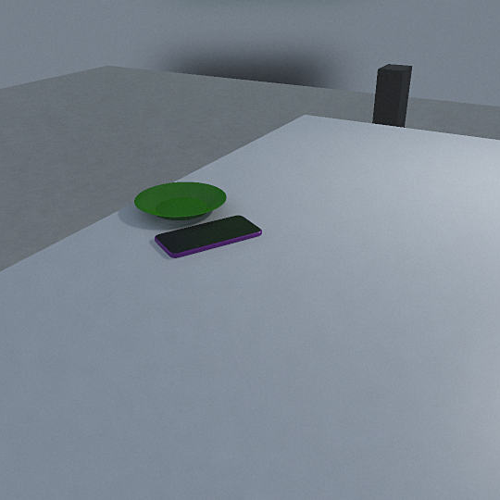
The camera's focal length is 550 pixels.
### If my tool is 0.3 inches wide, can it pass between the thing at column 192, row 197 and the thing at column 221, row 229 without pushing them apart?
Yes

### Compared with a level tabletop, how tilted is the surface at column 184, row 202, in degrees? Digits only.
0

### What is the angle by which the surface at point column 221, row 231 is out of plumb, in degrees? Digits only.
90

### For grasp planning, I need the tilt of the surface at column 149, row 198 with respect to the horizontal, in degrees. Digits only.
28

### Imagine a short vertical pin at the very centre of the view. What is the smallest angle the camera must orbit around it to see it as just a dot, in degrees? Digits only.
62

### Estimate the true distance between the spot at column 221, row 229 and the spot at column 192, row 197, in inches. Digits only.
6.1

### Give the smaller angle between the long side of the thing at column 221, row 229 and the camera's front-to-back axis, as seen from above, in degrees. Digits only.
59

